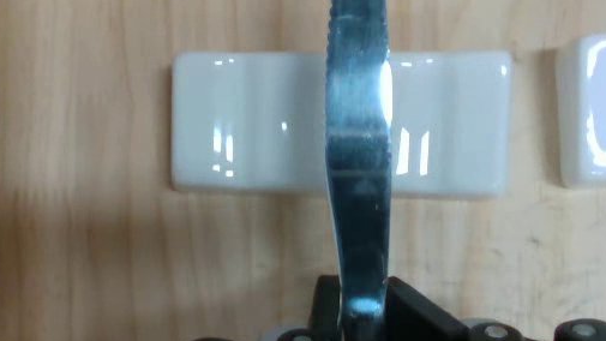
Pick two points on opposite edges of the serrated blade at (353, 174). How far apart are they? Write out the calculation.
Real size ≈ 1.3 cm
Endpoints: (328, 174), (390, 174)
Size in the image = 390 - 328 = 62 px
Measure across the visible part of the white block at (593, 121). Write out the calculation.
Real size ≈ 4.3 cm
Endpoints: (593, 36), (593, 185)
Size in the image = 185 - 36 = 149 px
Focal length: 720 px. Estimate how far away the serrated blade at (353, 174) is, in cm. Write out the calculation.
Depth = focal length · real size / size in the image = 720 · 1.3 / 62 = 15.1 cm
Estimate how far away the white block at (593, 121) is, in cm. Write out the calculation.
Depth = focal length · real size / size in the image = 720 · 4.3 / 149 = 20.8 cm
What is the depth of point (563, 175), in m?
0.225
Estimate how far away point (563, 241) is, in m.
0.226
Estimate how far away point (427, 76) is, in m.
0.215
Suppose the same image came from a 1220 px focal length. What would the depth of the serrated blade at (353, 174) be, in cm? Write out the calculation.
Depth = focal length · real size / size in the image = 1220 · 1.3 / 62 = 25.6 cm
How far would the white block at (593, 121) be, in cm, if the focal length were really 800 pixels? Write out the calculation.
Depth = focal length · real size / size in the image = 800 · 4.3 / 149 = 23.1 cm
